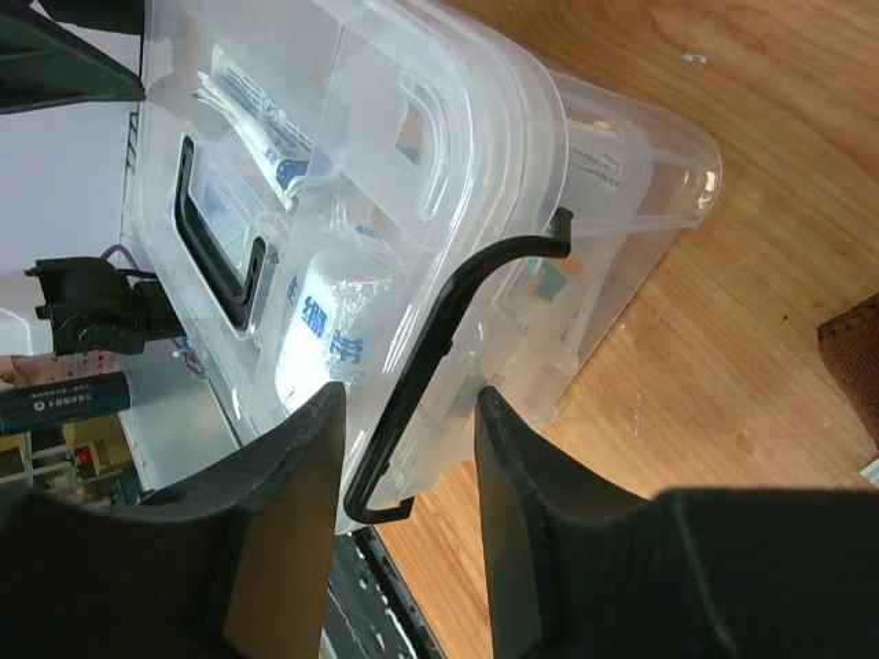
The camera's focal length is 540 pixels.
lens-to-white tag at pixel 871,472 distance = 0.168 m
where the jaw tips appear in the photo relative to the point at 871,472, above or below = above
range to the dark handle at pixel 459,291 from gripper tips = 0.046 m
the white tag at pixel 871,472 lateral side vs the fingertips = right
